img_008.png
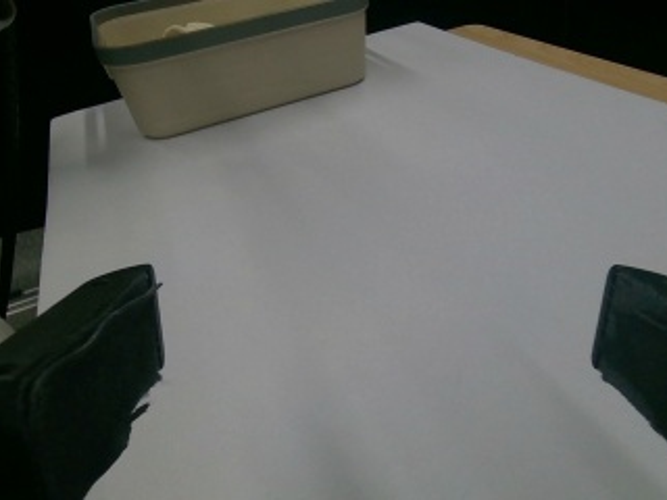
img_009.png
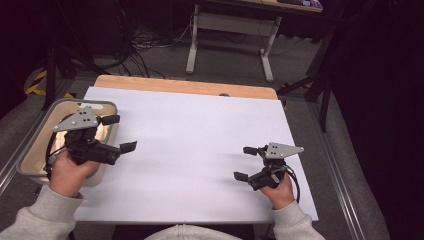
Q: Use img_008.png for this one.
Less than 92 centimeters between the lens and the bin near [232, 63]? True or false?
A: true
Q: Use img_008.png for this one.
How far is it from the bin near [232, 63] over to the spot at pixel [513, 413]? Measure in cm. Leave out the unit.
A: 37.2
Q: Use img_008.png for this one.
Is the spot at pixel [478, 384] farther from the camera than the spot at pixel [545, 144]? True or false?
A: false
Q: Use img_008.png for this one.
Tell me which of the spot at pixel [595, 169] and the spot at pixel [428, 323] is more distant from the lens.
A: spot at pixel [595, 169]
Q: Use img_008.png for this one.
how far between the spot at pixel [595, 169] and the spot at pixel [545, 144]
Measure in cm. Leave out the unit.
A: 4.7
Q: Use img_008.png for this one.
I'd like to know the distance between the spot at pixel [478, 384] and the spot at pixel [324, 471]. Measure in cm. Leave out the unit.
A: 7.8
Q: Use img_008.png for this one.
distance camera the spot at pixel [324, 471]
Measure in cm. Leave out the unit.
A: 18.3
